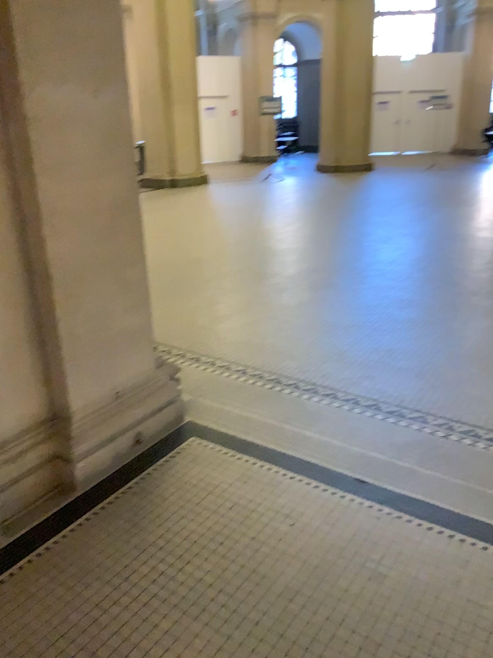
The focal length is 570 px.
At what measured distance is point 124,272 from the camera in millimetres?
2660

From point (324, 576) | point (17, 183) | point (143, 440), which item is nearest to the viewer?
point (324, 576)

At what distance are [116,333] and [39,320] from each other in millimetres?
408

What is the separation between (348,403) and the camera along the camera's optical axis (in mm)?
3207

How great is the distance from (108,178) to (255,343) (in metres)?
1.84

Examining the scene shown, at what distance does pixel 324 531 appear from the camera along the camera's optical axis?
2.22m

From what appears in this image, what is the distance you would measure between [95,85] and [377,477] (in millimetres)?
2062

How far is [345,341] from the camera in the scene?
13.2 feet

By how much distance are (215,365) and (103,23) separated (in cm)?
209

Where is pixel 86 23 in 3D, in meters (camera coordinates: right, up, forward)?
(-0.63, 1.20, 2.21)

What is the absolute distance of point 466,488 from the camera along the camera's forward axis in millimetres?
2442

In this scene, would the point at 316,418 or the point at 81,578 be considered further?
the point at 316,418

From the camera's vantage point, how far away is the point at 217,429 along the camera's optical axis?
2985 millimetres

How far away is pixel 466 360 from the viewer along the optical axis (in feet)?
12.0

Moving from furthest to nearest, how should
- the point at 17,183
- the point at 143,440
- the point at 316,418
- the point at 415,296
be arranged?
the point at 415,296 → the point at 316,418 → the point at 143,440 → the point at 17,183

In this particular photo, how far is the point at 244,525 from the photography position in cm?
226

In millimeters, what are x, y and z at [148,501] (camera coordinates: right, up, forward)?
(-415, -731, 2418)

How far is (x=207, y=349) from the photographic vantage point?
12.9ft

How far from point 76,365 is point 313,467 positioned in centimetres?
117

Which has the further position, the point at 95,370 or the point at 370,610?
the point at 95,370

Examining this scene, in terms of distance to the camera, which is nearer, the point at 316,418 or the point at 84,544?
the point at 84,544

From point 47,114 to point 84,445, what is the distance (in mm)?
1396

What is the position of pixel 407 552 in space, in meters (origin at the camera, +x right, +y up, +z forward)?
(0.59, -0.82, 2.10)
